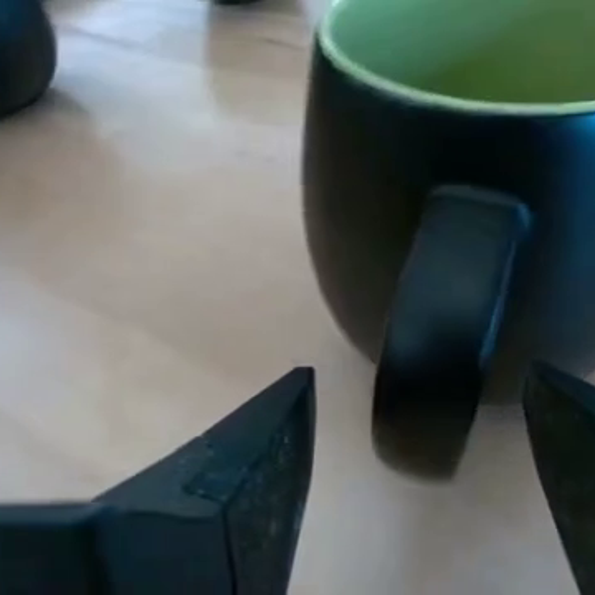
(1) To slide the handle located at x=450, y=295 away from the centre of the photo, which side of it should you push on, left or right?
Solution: Left
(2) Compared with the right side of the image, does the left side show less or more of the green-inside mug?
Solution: Less
